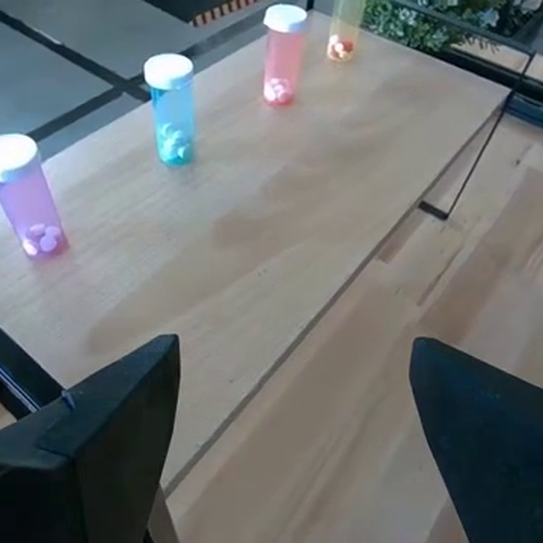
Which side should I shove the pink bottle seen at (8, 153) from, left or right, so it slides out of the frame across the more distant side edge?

Left

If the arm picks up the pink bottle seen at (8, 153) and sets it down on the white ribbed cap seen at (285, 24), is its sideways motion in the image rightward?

Yes

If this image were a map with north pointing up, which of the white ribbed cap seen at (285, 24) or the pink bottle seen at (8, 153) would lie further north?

The white ribbed cap

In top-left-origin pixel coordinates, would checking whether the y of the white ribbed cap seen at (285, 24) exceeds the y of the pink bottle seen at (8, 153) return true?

No

